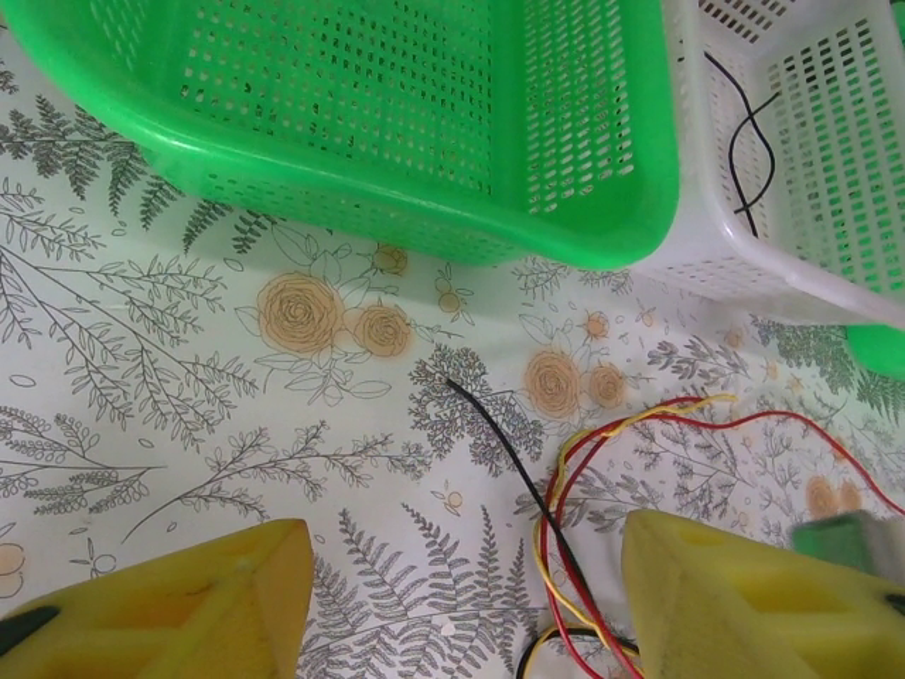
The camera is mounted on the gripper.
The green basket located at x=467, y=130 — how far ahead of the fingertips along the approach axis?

Roughly 28 cm.

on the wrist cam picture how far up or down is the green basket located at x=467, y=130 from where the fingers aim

4 cm up.

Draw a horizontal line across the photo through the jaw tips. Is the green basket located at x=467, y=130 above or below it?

Above.

